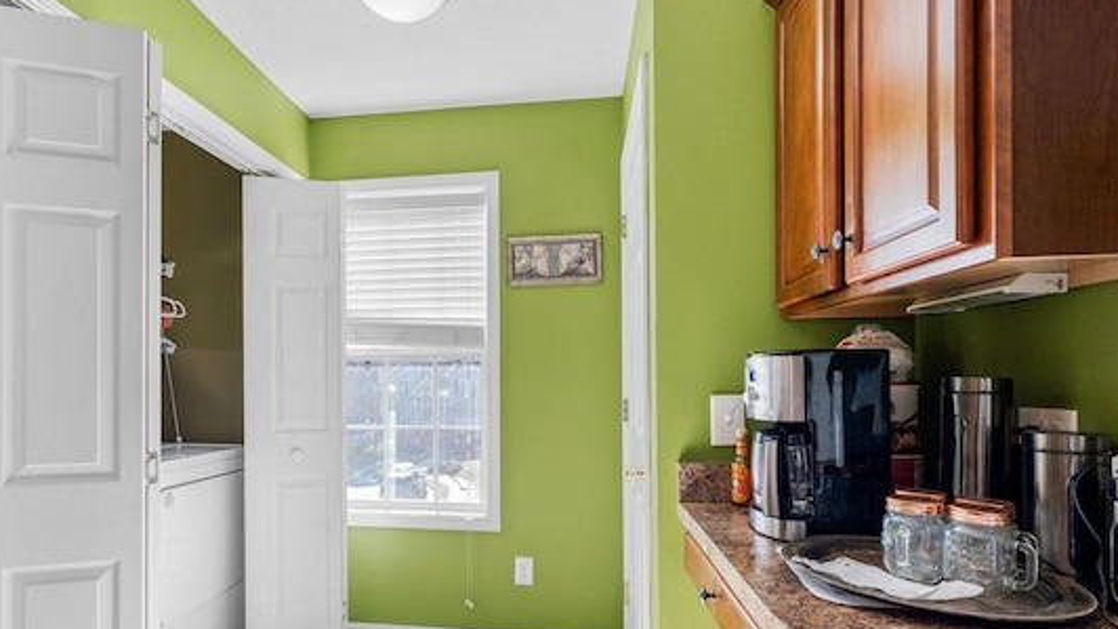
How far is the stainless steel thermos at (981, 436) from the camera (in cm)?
114.6
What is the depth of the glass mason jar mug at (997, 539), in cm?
93.3
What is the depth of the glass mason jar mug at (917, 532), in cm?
101.9
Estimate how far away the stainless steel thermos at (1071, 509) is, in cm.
97.1
